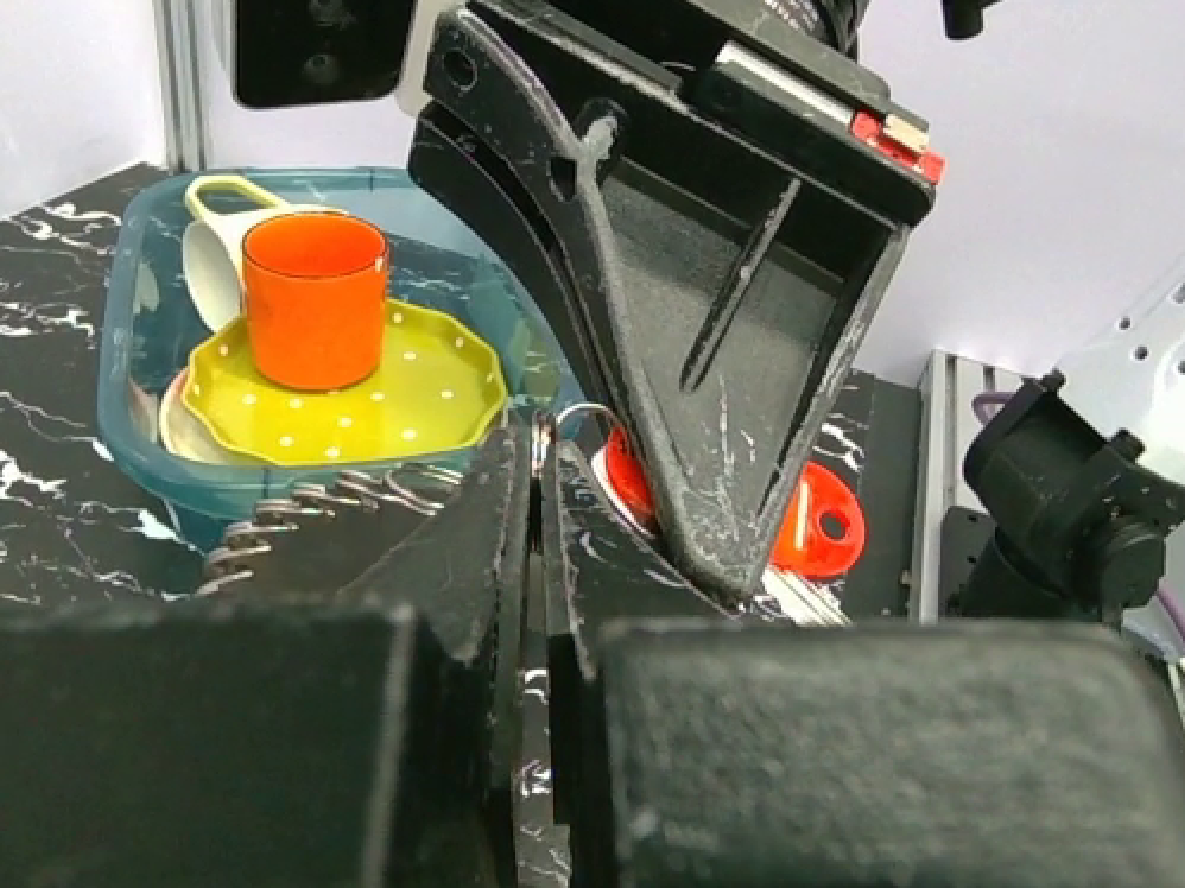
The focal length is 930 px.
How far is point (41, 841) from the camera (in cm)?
3.2
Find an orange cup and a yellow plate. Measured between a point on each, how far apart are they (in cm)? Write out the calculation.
Orange cup: at (305, 347), depth: about 55.7 cm
Yellow plate: at (433, 397), depth: about 59.0 cm
Offset across the image: about 8.0 cm
Depth offset = 59.0 - 55.7 = 3.3 cm
Distance = sqrt(offset across the image^2 + depth offset^2) = sqrt(8.0^2 + 3.3^2) = 8.7 cm
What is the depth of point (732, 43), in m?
0.180
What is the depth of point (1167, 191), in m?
0.639
